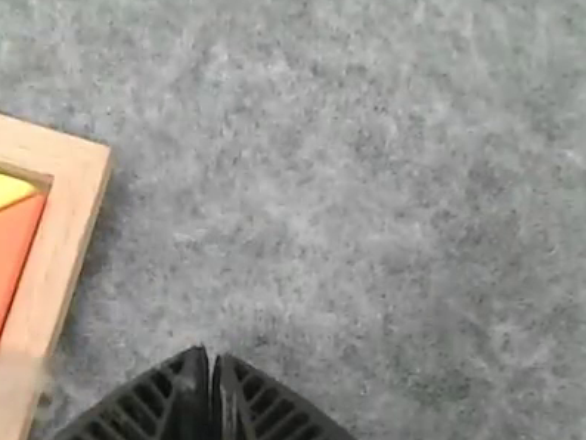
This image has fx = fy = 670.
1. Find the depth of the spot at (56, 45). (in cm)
15.8 centimeters
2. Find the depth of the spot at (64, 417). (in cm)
13.6 centimeters
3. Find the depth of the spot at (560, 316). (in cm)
17.0 centimeters
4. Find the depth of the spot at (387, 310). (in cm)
16.0 centimeters
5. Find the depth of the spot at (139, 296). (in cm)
14.7 centimeters
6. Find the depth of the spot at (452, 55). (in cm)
18.5 centimeters
